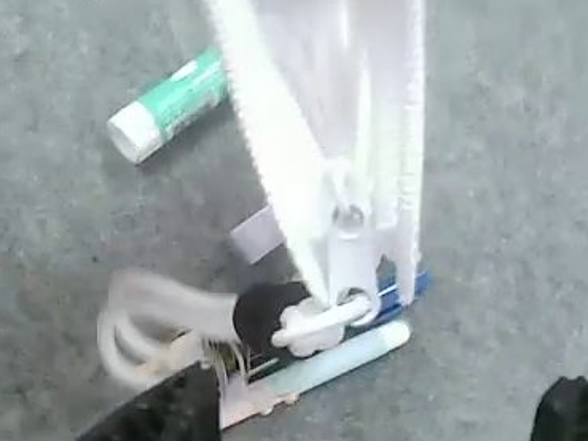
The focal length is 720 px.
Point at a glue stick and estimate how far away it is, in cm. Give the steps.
Pixel: (168, 104)
Edges: (156, 85), (186, 126)
Apparent size = √((186 − 156)² + (126 − 85)²) = 51 px
Real size ≈ 1.9 cm
Distance from the camera = focal length × real size / apparent size = 720 × 1.9 / 51 = 26.8 cm
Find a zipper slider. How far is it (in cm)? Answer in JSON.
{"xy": [338, 244], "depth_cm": 13.8}
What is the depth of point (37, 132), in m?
0.280
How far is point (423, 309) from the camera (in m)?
0.335
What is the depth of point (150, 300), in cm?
29.0
